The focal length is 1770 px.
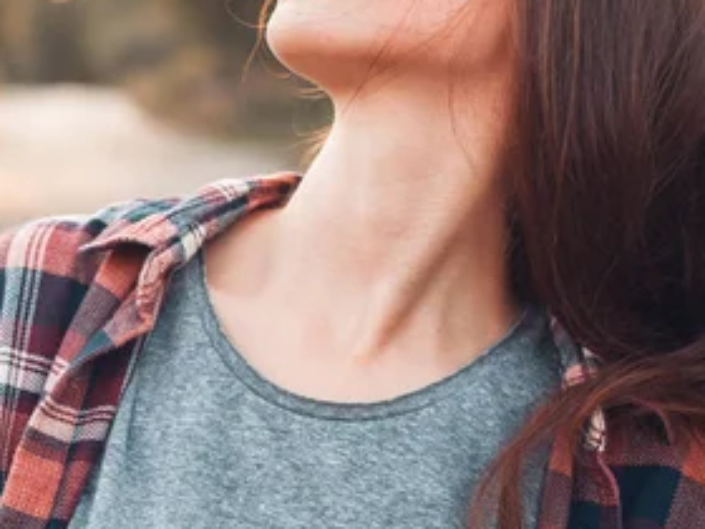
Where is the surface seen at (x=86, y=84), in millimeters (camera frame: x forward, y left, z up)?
(60866, 9162, 6214)

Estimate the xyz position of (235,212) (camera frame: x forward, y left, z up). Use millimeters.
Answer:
(2038, 135, 59)

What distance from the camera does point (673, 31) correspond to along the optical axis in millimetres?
1963

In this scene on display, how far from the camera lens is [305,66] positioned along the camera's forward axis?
192 centimetres

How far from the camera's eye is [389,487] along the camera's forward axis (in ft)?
6.03

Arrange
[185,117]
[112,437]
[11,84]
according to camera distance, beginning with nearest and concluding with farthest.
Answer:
1. [112,437]
2. [185,117]
3. [11,84]

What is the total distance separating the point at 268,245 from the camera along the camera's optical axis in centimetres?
204

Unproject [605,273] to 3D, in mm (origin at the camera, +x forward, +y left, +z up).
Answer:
(2091, -295, -10)

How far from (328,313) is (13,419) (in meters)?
0.38

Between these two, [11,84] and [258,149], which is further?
[11,84]

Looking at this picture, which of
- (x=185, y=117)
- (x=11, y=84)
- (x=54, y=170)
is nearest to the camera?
(x=54, y=170)

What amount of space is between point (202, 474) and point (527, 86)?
55 centimetres

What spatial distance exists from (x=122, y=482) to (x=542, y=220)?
57cm

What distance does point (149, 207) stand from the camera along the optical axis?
2.01 meters

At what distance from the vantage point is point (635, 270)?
2.11 m

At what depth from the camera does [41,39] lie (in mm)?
61982

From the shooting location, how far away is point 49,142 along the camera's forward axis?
30183 mm

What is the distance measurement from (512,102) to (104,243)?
47 centimetres

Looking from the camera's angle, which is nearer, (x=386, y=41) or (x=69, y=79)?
(x=386, y=41)

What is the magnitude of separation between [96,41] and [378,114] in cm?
6036

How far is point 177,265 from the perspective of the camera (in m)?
1.93

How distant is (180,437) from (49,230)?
29 centimetres

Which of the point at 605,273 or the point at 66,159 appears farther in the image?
the point at 66,159
